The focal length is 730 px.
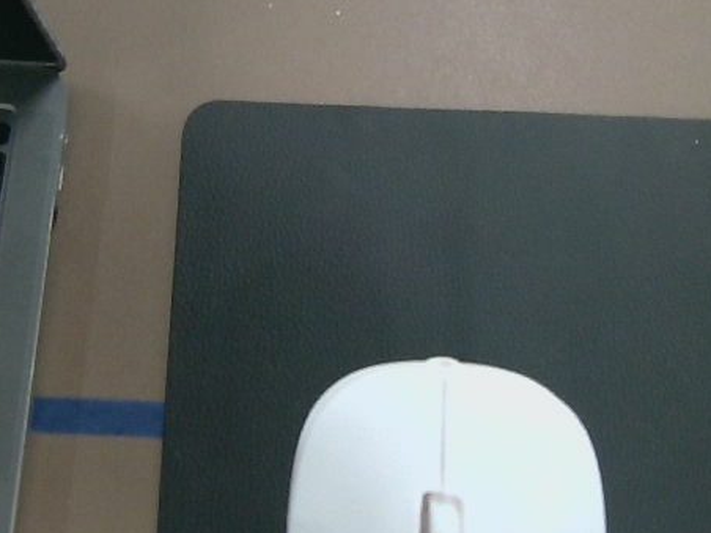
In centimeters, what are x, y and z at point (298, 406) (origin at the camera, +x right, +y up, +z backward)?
(-1.7, -4.1, -21.2)

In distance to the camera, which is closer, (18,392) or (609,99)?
(18,392)

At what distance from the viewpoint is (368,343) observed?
21.8 cm

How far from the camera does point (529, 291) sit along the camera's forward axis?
22.5cm

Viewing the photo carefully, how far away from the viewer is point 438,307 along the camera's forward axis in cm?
22.2

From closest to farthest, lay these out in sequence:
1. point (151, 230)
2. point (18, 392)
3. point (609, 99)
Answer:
point (18, 392), point (151, 230), point (609, 99)

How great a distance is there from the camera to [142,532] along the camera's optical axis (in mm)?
202

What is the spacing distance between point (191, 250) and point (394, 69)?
8.9 cm

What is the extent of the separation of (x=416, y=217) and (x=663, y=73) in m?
0.103

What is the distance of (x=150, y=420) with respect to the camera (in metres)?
0.209

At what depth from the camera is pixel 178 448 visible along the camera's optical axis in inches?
8.15

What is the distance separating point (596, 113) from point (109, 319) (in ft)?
0.555

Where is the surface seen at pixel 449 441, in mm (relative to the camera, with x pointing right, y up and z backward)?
(17, -31, -128)

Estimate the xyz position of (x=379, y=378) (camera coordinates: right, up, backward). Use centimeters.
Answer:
(0.5, -2.1, -13.4)

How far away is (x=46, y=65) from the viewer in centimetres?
22.3

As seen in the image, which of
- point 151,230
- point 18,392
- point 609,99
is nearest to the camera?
point 18,392

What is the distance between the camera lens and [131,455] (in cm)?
20.6

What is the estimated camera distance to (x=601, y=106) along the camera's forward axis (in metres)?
0.244

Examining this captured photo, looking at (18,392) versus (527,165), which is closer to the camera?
(18,392)

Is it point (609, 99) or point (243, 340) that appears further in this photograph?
point (609, 99)

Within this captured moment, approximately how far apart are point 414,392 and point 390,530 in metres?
0.024

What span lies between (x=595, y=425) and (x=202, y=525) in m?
0.117
